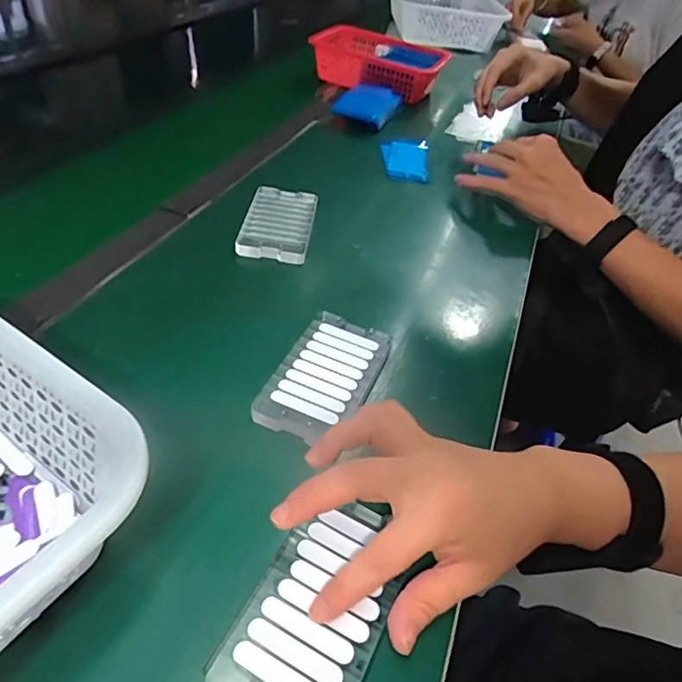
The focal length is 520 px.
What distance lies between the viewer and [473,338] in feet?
1.497

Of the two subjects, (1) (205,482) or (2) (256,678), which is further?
(1) (205,482)

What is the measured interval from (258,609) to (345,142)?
626 millimetres

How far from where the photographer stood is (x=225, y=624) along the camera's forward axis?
0.846 ft

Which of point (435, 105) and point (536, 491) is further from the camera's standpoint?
point (435, 105)

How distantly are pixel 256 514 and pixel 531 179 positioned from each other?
46.7 centimetres

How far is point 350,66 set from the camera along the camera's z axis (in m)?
0.851

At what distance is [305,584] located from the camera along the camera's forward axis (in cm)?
27.2

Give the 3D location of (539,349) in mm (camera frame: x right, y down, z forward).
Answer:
(266, 11, 690)

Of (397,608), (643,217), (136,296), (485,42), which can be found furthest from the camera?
(485,42)

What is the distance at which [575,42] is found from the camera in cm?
129.4

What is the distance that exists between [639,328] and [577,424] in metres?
0.201

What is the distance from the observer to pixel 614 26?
1398mm

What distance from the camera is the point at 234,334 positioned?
1.410 ft

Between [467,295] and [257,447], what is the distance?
0.264 m

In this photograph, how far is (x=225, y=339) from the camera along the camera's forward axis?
0.423 m

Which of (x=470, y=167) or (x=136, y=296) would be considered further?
(x=470, y=167)

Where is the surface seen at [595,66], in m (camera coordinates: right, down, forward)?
(0.633, -0.685, 1.283)

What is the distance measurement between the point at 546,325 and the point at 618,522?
0.399 meters

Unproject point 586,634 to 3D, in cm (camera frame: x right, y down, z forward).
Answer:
(20.9, 25.0, 43.8)

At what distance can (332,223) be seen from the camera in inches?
21.48

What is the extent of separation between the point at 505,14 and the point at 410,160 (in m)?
0.772

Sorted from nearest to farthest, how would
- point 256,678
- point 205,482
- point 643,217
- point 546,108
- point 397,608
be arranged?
point 256,678, point 397,608, point 205,482, point 643,217, point 546,108
